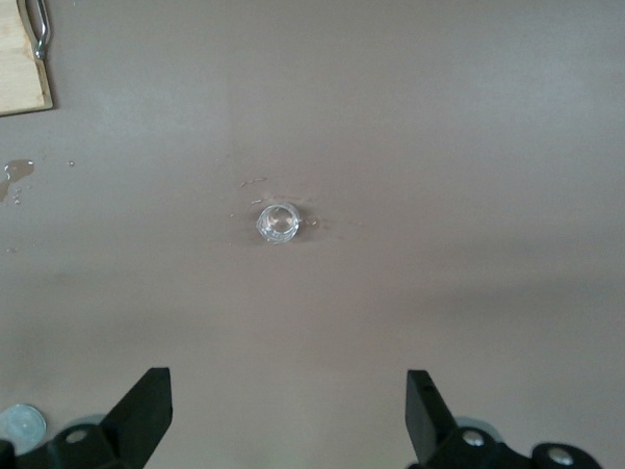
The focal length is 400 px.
Input: What is the depth value of the surface at (477, 97)?
Output: 51.7 cm
Input: How far are the wet spill located at (5, 179) and the surface at (69, 38) from each other?
Output: 21.5 cm
Input: Which sits in front relative to the camera, the wooden cutting board or the surface at (52, 331)?
Output: the wooden cutting board
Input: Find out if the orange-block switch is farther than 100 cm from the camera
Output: I can't see the orange-block switch here.
Input: Guess how far the surface at (456, 251) is from the lens.
Output: 55.7 cm
